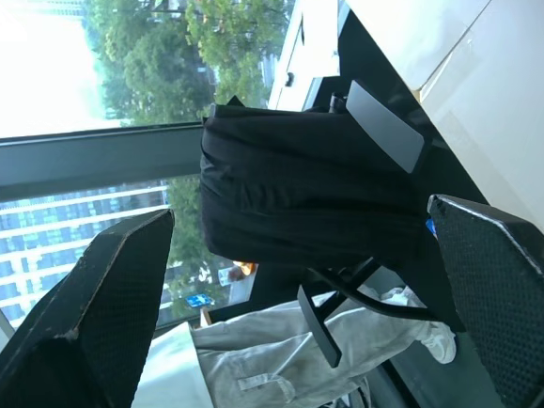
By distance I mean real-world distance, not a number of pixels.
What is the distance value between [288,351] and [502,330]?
1059 millimetres

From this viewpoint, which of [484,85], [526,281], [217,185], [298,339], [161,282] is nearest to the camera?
[526,281]

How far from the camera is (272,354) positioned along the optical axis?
1041 mm

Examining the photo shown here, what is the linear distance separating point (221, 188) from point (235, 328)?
1.736 ft

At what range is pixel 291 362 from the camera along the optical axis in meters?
1.03

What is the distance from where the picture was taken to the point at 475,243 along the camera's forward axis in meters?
0.08

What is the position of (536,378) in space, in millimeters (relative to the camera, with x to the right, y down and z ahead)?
(46, 30, 65)

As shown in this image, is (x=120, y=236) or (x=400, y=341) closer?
(x=120, y=236)

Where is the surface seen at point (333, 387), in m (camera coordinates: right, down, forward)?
(0.173, 0.523, 1.055)

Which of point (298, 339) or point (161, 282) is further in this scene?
point (298, 339)

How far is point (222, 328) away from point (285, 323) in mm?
191

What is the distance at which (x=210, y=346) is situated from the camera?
1071mm

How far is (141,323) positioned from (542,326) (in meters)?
0.07

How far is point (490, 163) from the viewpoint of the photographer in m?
0.31

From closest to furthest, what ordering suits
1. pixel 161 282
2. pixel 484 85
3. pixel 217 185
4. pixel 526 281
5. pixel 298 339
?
pixel 526 281 < pixel 161 282 < pixel 484 85 < pixel 217 185 < pixel 298 339

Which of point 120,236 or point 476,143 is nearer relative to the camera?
point 120,236

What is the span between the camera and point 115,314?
0.07m

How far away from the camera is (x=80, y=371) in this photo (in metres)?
0.06

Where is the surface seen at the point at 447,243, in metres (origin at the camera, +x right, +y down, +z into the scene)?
(0.046, 0.010, 0.096)

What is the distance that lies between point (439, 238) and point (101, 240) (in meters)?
0.09

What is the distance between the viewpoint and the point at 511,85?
0.28 meters

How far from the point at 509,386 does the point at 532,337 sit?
14 millimetres

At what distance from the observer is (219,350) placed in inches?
42.35
